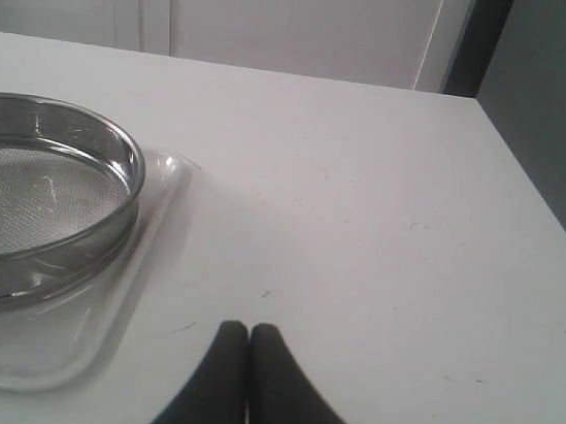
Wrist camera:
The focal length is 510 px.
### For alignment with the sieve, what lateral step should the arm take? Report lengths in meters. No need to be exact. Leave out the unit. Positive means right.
-0.17

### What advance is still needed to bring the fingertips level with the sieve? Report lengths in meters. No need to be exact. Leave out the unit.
0.30

